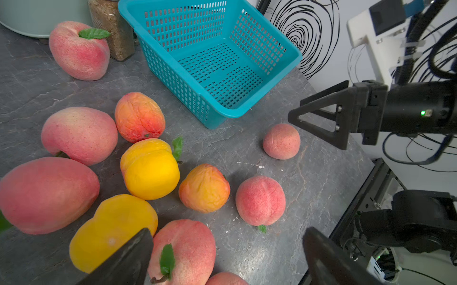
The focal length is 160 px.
With 6 cm more along my pointing direction, would I still be short of the pink-red peach at (182, 249)?
No
State whether the pink-red peach at (182, 249) appears left or right of the gripper.
Left
For the gripper to line up with the pink-red peach at (182, 249), what vertical move in the gripper's own frame is needed?
8.0 cm down
